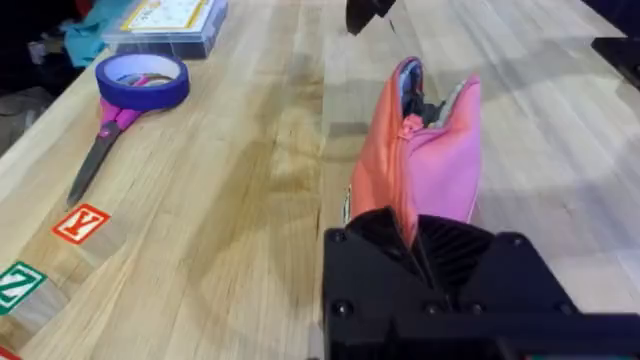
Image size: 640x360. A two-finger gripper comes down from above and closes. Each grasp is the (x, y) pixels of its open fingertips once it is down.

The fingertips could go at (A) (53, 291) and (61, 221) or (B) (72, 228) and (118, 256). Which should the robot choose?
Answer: B

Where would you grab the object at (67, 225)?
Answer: [[65, 273], [120, 215]]

